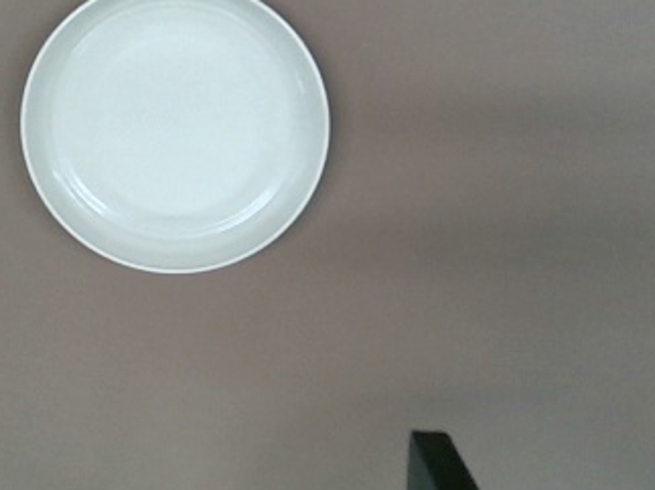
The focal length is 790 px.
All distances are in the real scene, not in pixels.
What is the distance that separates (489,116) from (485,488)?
309 millimetres

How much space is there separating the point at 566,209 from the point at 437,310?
0.12 metres

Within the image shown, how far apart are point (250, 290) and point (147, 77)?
17.1 cm

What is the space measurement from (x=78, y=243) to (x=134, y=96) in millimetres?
116

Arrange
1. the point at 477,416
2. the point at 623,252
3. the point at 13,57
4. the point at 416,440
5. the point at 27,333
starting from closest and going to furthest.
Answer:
the point at 416,440 < the point at 13,57 < the point at 27,333 < the point at 623,252 < the point at 477,416

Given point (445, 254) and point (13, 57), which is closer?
point (13, 57)

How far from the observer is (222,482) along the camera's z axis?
2.085 feet

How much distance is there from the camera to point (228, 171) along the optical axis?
1.739ft

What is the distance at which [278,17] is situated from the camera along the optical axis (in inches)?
18.66

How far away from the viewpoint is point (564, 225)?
583mm

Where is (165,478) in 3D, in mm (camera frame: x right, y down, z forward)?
(-129, 183, 627)

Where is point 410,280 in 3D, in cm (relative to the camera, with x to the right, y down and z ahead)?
(5.8, 2.4, 58.4)

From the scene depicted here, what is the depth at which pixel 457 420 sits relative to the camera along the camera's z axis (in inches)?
25.13

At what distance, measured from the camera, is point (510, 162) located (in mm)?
558

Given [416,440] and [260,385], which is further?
[260,385]

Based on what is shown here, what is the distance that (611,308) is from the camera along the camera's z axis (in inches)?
24.25

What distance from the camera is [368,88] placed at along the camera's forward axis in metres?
0.52

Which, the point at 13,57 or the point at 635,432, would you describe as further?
the point at 635,432

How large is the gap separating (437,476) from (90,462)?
21.07 inches

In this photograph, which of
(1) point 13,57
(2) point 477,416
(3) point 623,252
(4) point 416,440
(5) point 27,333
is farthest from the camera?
(2) point 477,416

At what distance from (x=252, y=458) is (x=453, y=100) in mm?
315

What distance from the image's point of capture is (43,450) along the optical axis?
60.3 cm

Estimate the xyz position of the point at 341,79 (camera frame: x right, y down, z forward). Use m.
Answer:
(0.009, -0.110, 0.519)
